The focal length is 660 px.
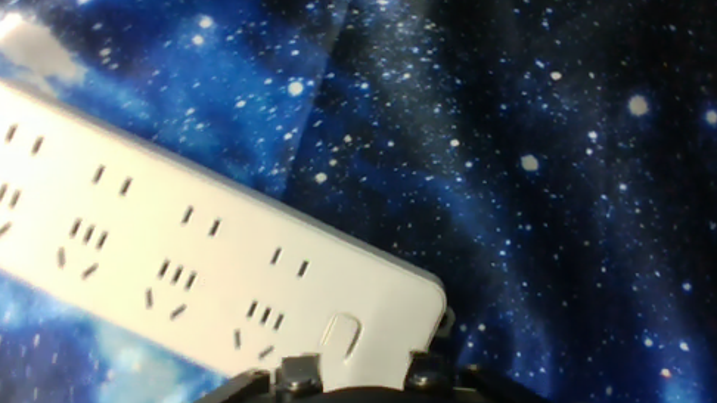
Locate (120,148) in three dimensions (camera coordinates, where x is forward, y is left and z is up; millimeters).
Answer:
(289, 102, 23)

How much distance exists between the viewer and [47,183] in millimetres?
292

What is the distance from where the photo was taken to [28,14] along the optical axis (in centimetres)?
31.2

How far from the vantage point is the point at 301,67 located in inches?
12.09

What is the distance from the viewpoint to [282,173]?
311 millimetres

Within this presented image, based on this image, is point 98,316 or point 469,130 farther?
point 98,316

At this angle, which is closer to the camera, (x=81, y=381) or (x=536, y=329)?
(x=536, y=329)

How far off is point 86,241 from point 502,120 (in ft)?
0.627

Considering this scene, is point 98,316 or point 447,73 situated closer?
point 447,73

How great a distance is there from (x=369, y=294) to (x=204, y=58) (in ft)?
0.435

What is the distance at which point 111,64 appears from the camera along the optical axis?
0.313 meters

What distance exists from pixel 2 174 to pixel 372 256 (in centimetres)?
16.4

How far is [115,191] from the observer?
0.951 ft

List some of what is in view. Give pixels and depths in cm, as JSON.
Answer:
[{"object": "strip", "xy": [151, 248], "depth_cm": 29.0}, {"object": "small oval button", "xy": [340, 337], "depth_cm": 28.7}]

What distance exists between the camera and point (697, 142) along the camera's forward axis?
29.6 centimetres

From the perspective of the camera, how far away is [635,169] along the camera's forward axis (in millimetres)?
297

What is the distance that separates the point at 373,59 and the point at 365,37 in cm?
1.1

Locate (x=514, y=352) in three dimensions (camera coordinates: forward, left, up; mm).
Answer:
(308, -72, -69)
